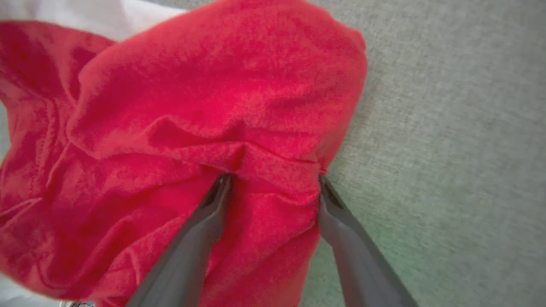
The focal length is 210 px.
In this picture, how far from the camera is the spot at (359, 272)? I need it in cm. Round it. Write numbers in words.
six centimetres
Tell me how far it is between the spot at (398, 212) and the spot at (359, 272). I need it in cm. Round it. Write numbers in words.
four centimetres
Work out how far the spot at (422, 225) is from the camera's viewpoint. I need it in cm. Round it. Write numbers in words.
nine centimetres
I need to know: is the spot at (464, 164) over 4 centimetres from the camera? Return a boolean.
true
Please tell me the depth of the spot at (398, 212) as seen from the camera. I need it in cm. Round it. Write numbers in words.
nine centimetres
Is the spot at (397, 12) out past 20 centimetres from the camera? Return a boolean.
false
